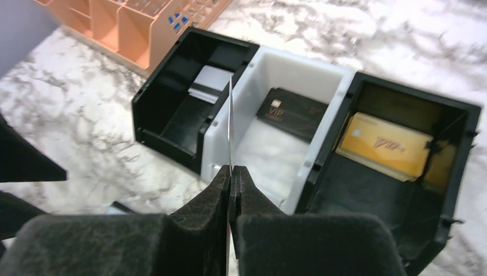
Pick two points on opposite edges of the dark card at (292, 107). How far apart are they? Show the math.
Physical span ≈ 5.8 cm
Opposite edges: (282, 130), (299, 94)
Span in the image = √((299 − 282)² + (130 − 94)²) = 40 px
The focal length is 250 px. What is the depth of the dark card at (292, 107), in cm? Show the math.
Depth = focal length × physical span ÷ span in the image = 250 × 5.8 ÷ 40 = 36.2 cm
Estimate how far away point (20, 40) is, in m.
0.548
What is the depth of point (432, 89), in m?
0.332
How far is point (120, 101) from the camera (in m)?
0.434
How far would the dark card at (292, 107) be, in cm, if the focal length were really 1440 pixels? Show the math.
Depth = focal length × physical span ÷ span in the image = 1440 × 5.8 ÷ 40 = 208.8 cm
